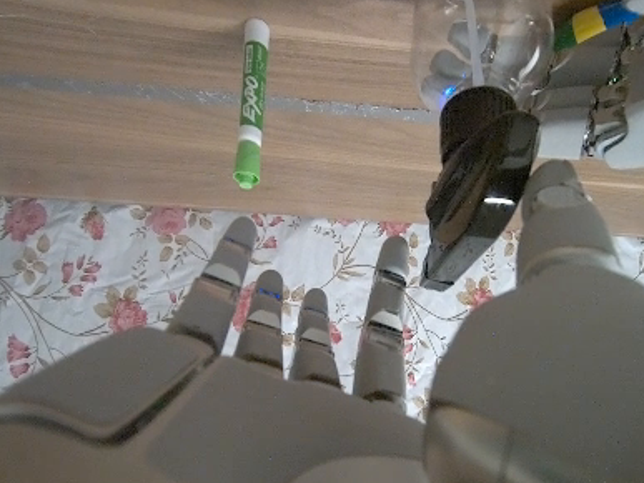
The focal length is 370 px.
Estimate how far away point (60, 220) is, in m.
0.57
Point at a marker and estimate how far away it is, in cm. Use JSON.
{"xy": [250, 102], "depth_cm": 26.2}
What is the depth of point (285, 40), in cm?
29.4
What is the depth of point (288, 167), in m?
0.47
